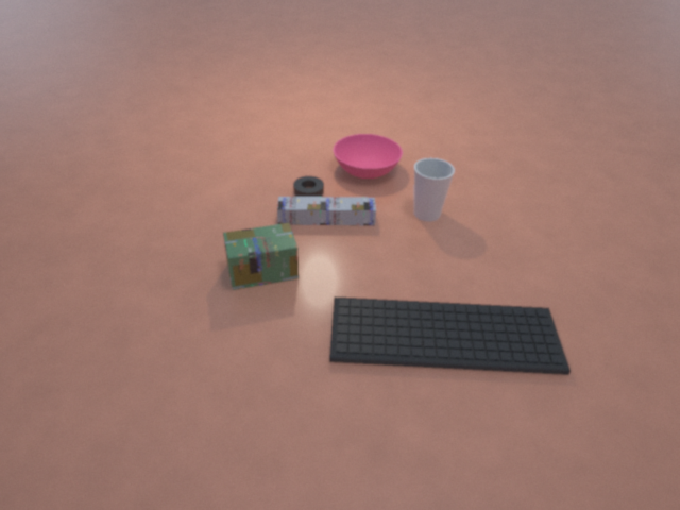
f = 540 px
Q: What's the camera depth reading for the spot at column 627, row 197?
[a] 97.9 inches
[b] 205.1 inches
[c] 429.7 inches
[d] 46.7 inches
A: [d] 46.7 inches
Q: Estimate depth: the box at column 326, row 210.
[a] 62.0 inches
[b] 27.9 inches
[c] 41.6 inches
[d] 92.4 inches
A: [c] 41.6 inches
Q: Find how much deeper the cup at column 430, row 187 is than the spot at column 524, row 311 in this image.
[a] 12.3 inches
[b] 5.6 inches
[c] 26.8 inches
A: [b] 5.6 inches
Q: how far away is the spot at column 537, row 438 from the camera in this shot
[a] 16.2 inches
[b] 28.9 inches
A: [b] 28.9 inches
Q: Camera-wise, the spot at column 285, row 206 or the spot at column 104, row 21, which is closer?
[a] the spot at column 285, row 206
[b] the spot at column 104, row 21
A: [a] the spot at column 285, row 206
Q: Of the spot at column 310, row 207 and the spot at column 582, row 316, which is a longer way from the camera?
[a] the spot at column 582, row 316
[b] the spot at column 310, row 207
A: [b] the spot at column 310, row 207
